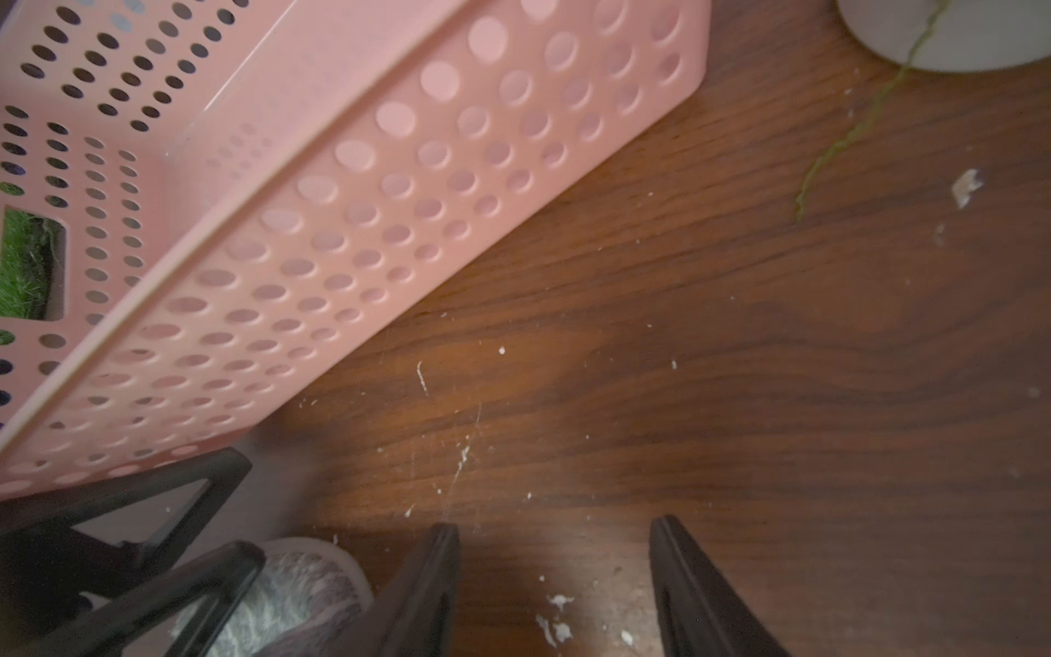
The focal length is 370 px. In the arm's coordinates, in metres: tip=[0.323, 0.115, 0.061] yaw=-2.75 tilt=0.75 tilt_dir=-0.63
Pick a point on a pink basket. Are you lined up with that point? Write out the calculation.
Pink basket: pixel (286, 156)
Where the gripper would land, going straight down: (593, 494)
Offset right in the image ≈ -0.046 m
Offset up in the image ≈ 0.087 m
Image right, in the arm's axes = (cos(yaw), sin(yaw)) = (cos(-2.75), sin(-2.75)) = (-0.924, -0.382)
Image up, in the arm's axes = (-sin(yaw), cos(yaw)) = (0.382, -0.924)
Move = offset right * image right + offset up * image up = -0.046 * (-0.924, -0.382) + 0.087 * (0.382, -0.924) = (0.076, -0.063) m
New position = tip + move = (0.323, 0.115) + (0.076, -0.063) = (0.399, 0.052) m
Distance to move = sqrt(0.076^2 + (-0.063)^2) = 0.099 m
Lined up (within 0.02 m)? 0.099 >= 0.02, so no
